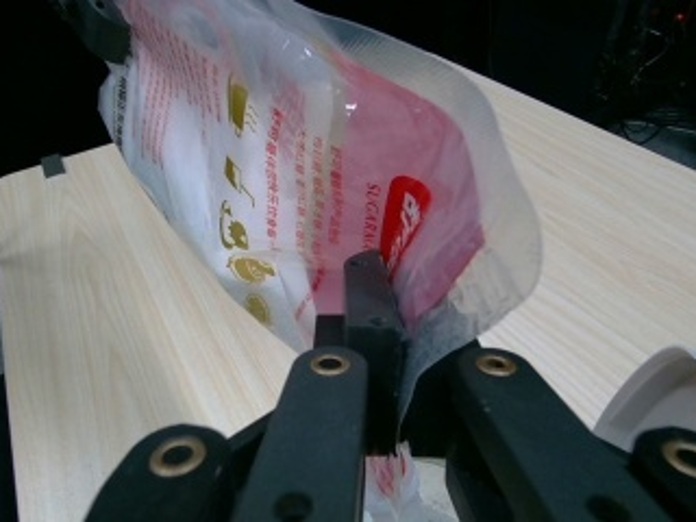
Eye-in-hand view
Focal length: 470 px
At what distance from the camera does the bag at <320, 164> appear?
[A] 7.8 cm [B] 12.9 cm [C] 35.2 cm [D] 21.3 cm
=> [B]
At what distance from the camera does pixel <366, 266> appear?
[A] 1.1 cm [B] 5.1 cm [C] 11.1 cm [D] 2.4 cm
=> [C]
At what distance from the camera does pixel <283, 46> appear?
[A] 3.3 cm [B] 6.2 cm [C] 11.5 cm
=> [C]
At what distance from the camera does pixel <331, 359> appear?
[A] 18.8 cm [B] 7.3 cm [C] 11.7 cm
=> [B]
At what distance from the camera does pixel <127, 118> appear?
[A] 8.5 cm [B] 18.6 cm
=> [B]
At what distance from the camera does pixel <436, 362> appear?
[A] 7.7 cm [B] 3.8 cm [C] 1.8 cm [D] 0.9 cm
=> [A]
